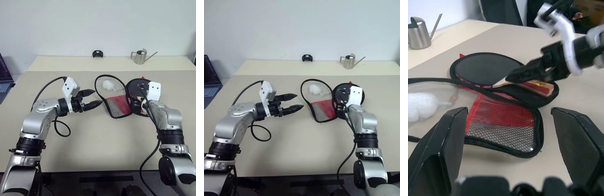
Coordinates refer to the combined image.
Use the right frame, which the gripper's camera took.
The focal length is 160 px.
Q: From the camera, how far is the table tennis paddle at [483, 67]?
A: Roughly 41.6 centimeters.
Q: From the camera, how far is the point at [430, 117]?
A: Roughly 28.8 centimeters.
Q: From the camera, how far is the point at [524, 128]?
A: Roughly 27.2 centimeters.
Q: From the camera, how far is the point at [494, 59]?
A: Roughly 45.9 centimeters.
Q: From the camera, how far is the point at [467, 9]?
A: Roughly 95.0 centimeters.
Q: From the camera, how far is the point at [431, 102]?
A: Roughly 28.6 centimeters.
